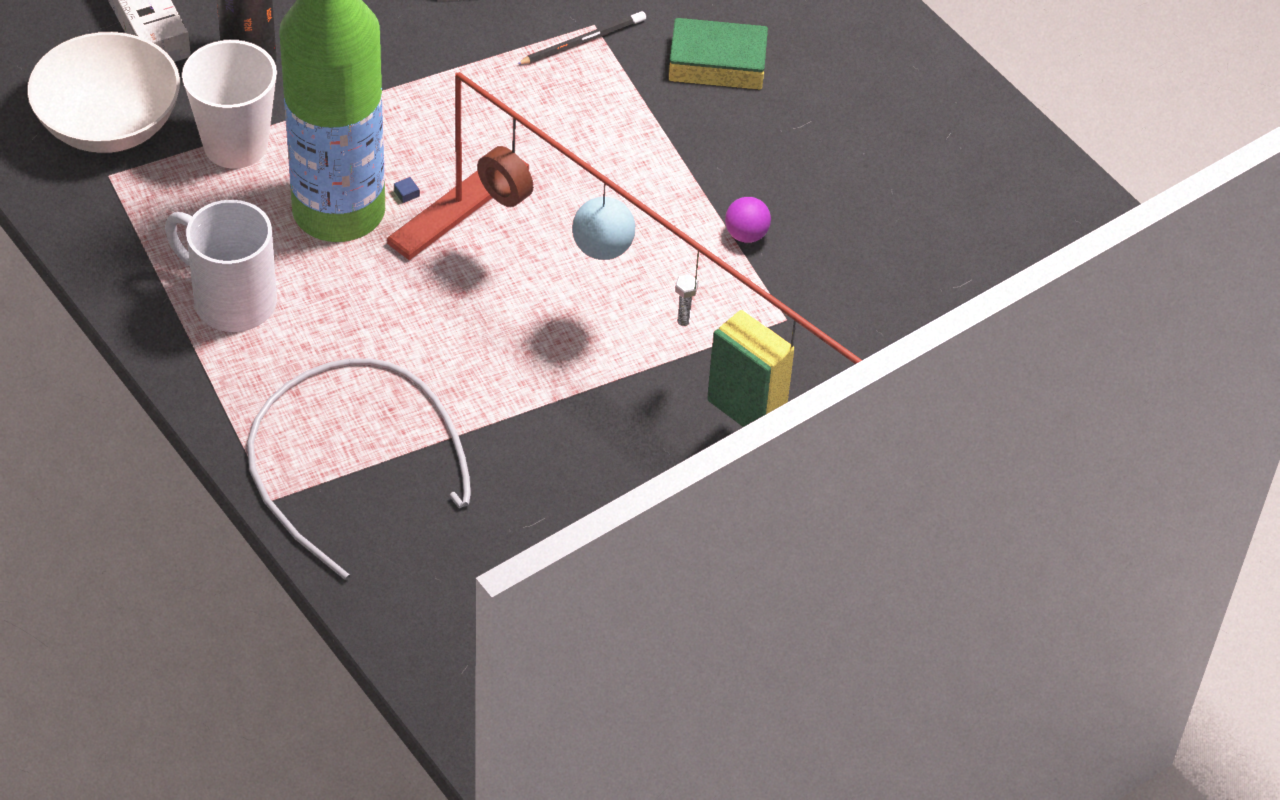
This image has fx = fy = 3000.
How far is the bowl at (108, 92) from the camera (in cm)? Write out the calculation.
True span ~ 14.0 cm
Edges: (28, 92), (177, 92)
Span in pixels = 177 - 28 = 149 px
Depth = focal length * true span / span in pixels = 3000 * 14.0 / 149 = 281.9 cm
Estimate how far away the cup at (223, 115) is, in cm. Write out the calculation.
True span ~ 11.7 cm
Edges: (218, 164), (233, 40)
Span in pixels = sqrt((233 - 218)**2 + (164 - 40)**2) = 125 px
Depth = focal length * true span / span in pixels = 3000 * 11.7 / 125 = 280.8 cm
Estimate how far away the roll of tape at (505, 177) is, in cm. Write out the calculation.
True span ~ 5.2 cm
Edges: (488, 153), (522, 200)
Span in pixels = sqrt((522 - 488)**2 + (200 - 153)**2) = 58 px
Depth = focal length * true span / span in pixels = 3000 * 5.2 / 58 = 269.0 cm
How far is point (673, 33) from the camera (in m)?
2.938
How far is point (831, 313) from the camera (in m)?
2.766
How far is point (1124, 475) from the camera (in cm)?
267.6
